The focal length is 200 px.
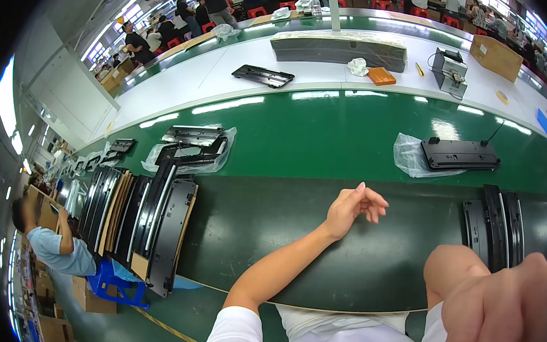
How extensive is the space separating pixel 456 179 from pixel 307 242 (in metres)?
0.494

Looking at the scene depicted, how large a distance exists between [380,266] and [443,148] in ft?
1.344

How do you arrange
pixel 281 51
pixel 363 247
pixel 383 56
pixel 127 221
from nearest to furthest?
pixel 363 247 < pixel 127 221 < pixel 383 56 < pixel 281 51

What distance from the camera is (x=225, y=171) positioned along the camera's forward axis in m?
0.644

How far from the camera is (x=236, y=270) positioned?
0.462m

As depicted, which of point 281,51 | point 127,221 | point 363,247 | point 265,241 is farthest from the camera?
point 281,51

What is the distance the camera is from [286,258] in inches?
14.10

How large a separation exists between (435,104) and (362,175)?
0.631 m

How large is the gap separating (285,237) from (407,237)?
0.308m

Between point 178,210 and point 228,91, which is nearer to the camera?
point 178,210

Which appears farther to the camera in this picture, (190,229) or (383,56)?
(383,56)

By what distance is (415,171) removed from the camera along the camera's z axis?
44.6 cm

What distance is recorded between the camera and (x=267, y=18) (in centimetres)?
139.3

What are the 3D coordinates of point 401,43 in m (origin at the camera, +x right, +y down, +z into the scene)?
(0.529, -0.574, 0.592)

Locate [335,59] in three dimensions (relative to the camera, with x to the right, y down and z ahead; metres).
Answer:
(0.273, -0.523, 0.784)

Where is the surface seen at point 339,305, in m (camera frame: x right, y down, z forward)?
(0.145, 0.300, 0.354)

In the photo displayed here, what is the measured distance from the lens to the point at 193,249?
0.534 m

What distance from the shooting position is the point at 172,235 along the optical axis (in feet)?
1.635

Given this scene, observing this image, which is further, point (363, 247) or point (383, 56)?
point (383, 56)

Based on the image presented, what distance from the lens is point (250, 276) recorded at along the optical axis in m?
0.347

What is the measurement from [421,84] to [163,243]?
3.694ft

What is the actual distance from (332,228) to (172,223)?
1.471 feet

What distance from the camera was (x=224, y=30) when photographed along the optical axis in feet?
4.437
